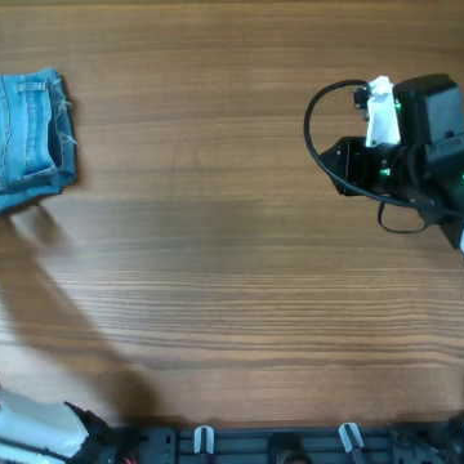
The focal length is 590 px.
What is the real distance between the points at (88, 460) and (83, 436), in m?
0.050
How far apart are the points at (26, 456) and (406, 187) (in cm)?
47.9
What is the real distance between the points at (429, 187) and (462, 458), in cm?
35.8
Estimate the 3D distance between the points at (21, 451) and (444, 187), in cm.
48.2
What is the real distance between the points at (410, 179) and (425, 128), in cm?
6.6
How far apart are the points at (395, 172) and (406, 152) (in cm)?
2.4
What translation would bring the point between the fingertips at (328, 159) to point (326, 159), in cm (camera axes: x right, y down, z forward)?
-0.4, 0.2, -1.9
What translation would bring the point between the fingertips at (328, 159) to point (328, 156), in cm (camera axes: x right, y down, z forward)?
-0.3, 0.0, -2.5
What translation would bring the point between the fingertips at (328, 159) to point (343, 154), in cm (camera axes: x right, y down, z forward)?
0.6, 0.7, -10.3
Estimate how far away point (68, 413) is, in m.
0.683
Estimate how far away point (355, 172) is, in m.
0.663
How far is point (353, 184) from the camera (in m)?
0.666
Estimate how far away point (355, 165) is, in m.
0.661
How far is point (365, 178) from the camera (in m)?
0.669
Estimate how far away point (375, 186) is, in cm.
66.2
